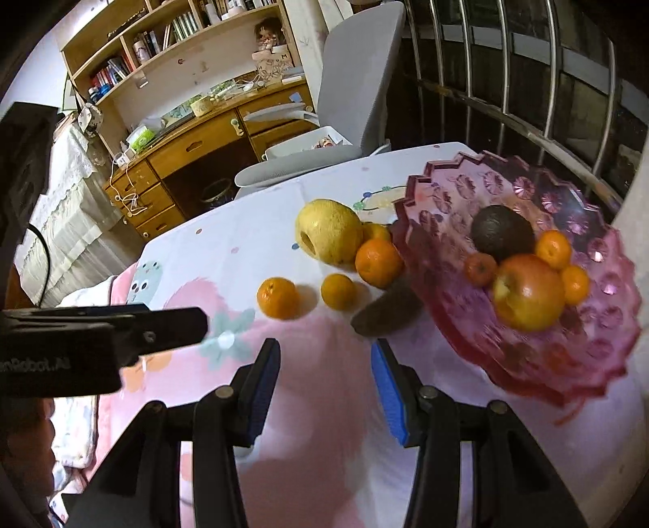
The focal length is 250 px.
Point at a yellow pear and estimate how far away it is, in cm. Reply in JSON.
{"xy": [328, 230], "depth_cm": 21.7}
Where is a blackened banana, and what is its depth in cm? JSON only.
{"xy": [381, 311], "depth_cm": 20.3}
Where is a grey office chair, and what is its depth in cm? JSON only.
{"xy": [349, 106], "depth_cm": 51.9}
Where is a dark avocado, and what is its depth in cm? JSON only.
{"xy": [501, 232], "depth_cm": 18.4}
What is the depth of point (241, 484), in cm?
15.4
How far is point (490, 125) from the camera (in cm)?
38.1
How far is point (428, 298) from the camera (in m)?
0.147
